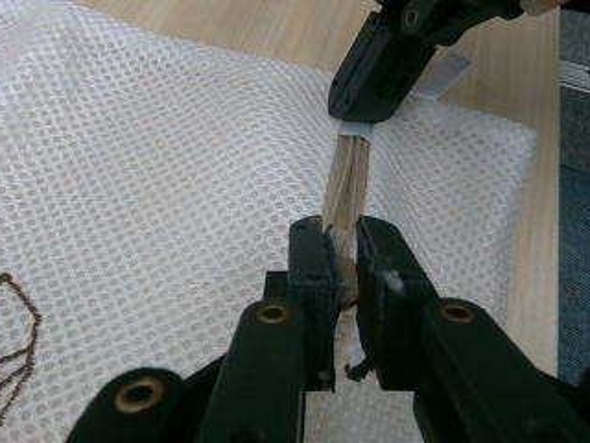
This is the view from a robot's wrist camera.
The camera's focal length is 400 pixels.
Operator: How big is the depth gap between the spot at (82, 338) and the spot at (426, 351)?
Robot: 0.063 m
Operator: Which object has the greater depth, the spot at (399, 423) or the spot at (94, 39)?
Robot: The spot at (94, 39)
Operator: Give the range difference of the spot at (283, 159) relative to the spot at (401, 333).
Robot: 0.084 m
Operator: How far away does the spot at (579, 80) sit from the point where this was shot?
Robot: 1.065 m
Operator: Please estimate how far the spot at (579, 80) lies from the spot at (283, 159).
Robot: 1.255 m
